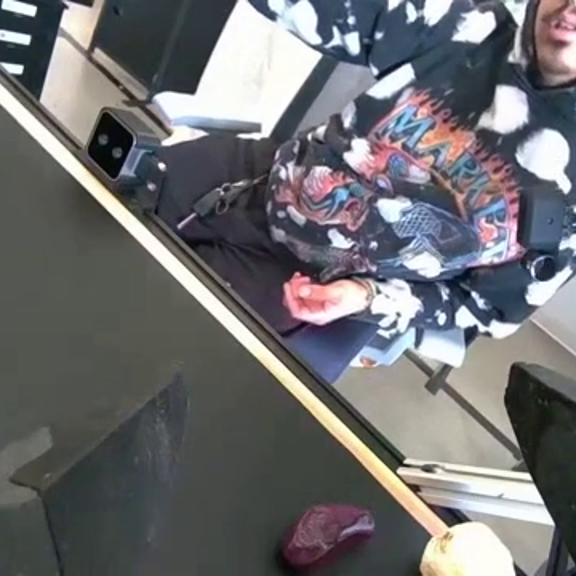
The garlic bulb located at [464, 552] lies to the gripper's right.
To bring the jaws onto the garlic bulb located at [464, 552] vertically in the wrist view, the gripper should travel 155 mm down.
